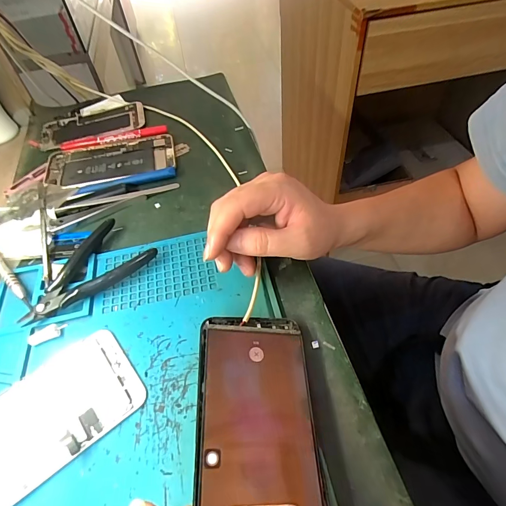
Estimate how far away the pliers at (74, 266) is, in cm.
31.5
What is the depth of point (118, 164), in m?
0.422
